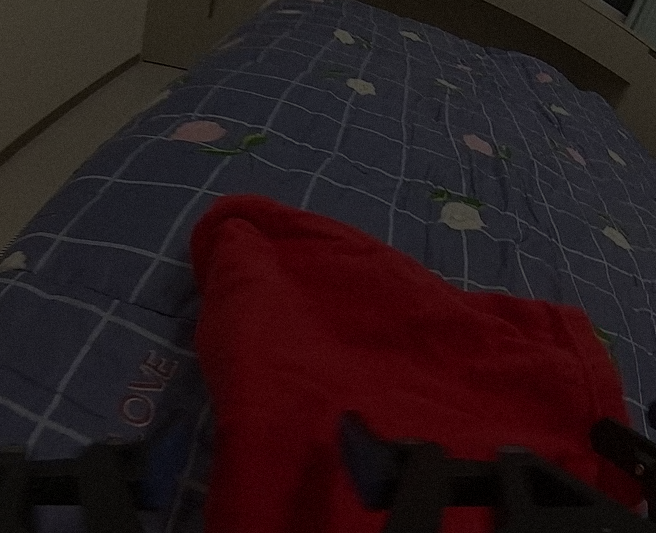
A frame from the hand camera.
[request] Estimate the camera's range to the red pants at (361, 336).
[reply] 223 mm.
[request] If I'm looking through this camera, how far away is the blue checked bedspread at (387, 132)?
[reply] 497 mm.
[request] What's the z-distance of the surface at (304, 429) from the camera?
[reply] 147 mm.
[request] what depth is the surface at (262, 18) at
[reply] 785 mm.
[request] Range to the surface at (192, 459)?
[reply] 180 mm.
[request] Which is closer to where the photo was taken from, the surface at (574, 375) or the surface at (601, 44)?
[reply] The surface at (574, 375).
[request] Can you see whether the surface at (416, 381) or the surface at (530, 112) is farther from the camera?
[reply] The surface at (530, 112).
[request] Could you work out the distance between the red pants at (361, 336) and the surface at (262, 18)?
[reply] 756 mm.
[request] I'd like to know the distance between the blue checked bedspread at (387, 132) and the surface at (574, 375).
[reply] 341 mm.
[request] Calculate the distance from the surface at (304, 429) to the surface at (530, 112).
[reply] 857 mm.
